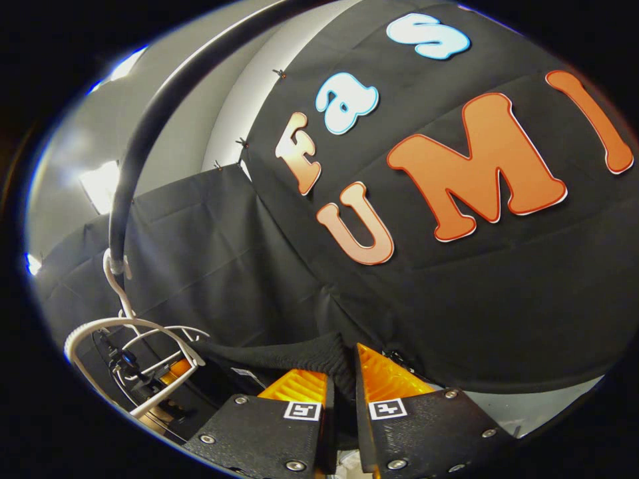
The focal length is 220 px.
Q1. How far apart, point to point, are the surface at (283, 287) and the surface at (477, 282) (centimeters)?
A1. 90.0

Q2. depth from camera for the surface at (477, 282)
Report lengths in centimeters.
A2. 48.5

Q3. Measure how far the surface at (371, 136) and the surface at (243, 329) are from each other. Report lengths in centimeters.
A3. 110.5

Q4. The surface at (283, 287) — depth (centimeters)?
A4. 108.5

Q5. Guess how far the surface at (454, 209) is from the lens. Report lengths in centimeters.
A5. 46.5

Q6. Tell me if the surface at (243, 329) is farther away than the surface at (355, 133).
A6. yes

